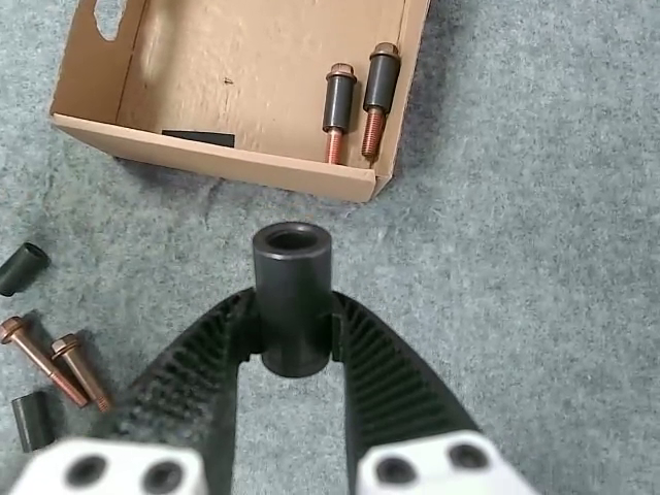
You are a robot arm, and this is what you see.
### Need the closer of the upright black sleeve at <293, 293> and the cardboard box at <207, 155> to the camera. Format: JSON
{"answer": "upright black sleeve"}

### How much depth separates point <118, 420> from point <19, 199>? (in m) Format: JSON
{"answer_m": 0.243}

### Point <366, 383> vs point <338, 74>: is the first one farther from the camera? Format: JSON
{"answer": false}

### how far away is point <529, 248> from the camera in this shot
(in m) Format: JSON
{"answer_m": 0.311}

### Tell me the distance between the camera and point <414, 261>. (in m) Format: JSON
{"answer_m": 0.312}

